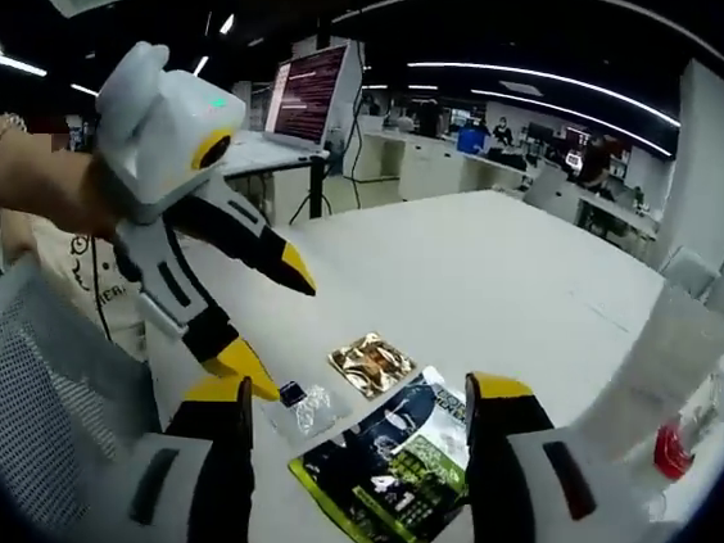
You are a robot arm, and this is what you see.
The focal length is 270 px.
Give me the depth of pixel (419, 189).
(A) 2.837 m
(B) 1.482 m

A

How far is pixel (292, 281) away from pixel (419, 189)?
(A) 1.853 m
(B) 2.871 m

B

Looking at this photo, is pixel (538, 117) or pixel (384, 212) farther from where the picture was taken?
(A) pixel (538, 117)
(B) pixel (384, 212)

A

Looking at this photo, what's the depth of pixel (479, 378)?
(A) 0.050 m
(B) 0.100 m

B

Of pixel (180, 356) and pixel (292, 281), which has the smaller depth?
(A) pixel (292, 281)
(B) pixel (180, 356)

A

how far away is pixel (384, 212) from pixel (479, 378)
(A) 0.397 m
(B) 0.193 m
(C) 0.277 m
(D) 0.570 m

D

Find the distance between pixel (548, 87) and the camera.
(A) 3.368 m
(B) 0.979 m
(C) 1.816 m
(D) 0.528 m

A

